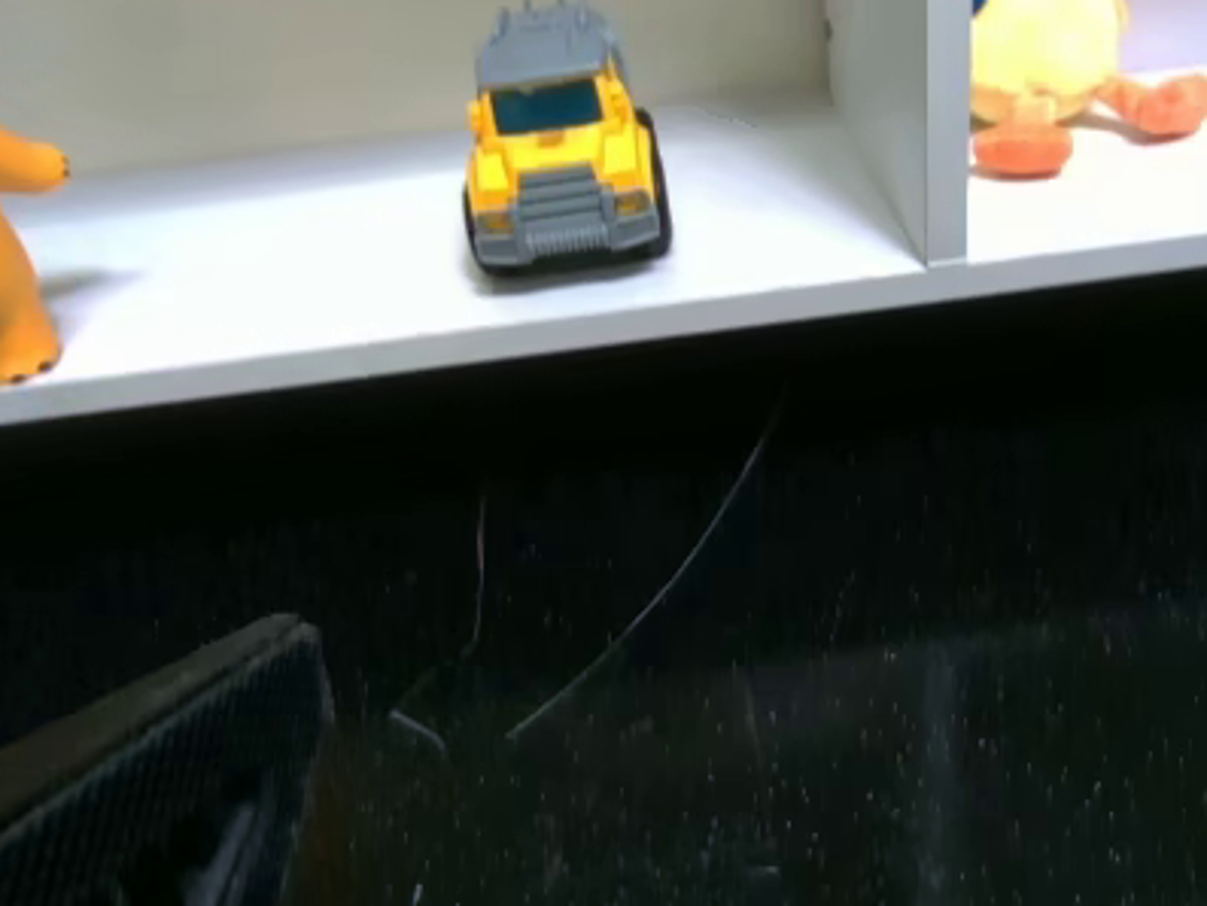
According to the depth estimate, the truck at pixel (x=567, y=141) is 29.5 centimetres from the camera.
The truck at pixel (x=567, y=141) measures 5.5 centimetres across.
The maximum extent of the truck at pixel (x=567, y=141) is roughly 8.5 centimetres.
